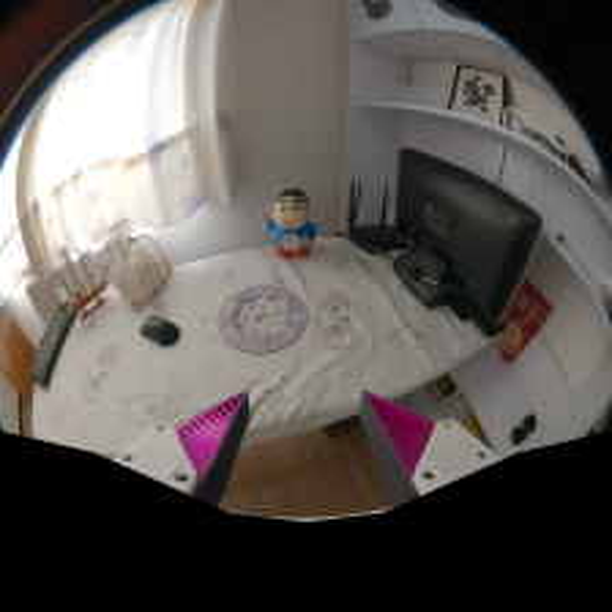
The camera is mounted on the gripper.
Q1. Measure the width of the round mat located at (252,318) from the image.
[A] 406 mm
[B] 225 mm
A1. B

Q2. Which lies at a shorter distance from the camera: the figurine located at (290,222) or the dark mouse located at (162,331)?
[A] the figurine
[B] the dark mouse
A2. B

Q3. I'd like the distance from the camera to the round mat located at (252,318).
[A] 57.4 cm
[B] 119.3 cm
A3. A

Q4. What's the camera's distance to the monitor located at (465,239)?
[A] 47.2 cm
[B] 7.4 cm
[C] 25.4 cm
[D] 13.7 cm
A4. A

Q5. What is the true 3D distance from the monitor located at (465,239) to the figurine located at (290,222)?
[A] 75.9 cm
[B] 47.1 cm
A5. B

